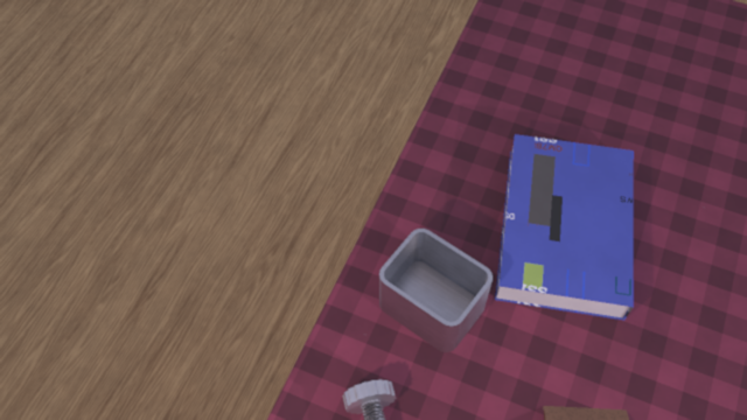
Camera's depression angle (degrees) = 58
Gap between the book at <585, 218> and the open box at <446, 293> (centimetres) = 1.2
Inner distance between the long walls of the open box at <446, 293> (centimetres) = 6.6
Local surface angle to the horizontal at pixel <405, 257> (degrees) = 90
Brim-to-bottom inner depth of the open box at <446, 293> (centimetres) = 6.1
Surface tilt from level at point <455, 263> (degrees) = 90
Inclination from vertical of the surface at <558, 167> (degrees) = 90
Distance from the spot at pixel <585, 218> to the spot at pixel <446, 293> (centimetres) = 16.6
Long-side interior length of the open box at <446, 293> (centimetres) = 8.5
